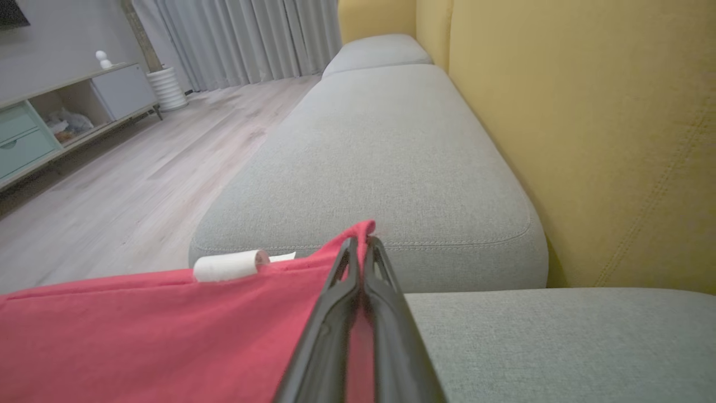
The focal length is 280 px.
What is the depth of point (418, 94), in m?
0.762
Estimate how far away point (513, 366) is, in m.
0.195
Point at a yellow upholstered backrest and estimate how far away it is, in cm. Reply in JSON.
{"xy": [583, 74], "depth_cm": 33.7}
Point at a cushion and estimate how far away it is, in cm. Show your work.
Location: (394, 49)
Edge pixels: (333, 59), (421, 47)
Size in the image = sqrt((421 - 333)^2 + (59 - 47)^2) = 89 px
True size: about 49.7 cm
Distance = focal length * true size / size in the image = 280 * 49.7 / 89 = 156.4 cm
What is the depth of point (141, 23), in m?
2.335
